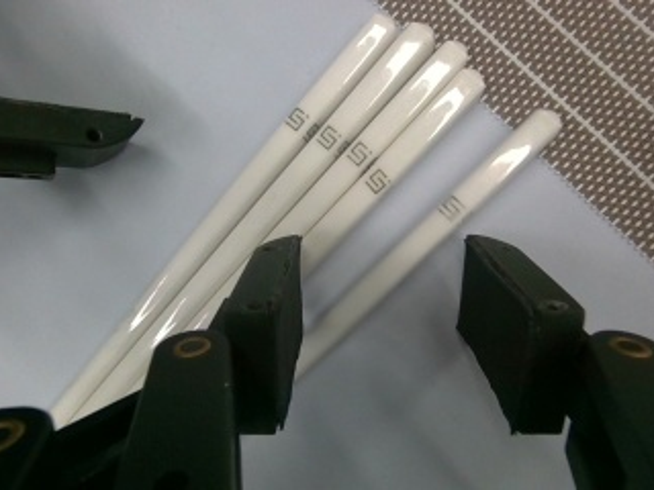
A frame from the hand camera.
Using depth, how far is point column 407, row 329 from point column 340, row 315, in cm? 1.7
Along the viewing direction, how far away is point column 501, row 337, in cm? 7.4
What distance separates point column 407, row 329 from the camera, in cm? 10.9
